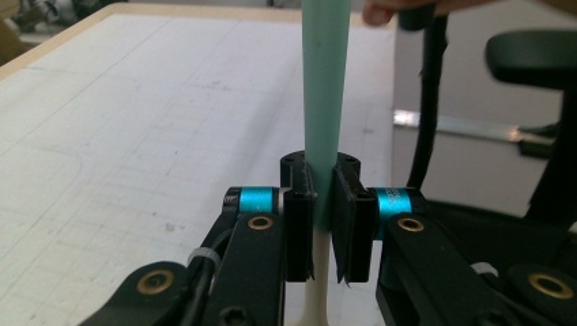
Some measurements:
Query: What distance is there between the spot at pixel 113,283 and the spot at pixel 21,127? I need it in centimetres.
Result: 24.9 cm
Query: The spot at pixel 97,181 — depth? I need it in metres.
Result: 0.265 m
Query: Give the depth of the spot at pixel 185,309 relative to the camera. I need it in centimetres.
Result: 5.2 cm
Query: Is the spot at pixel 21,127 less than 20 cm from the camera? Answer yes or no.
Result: no
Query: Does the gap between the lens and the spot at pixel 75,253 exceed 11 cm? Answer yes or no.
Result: yes
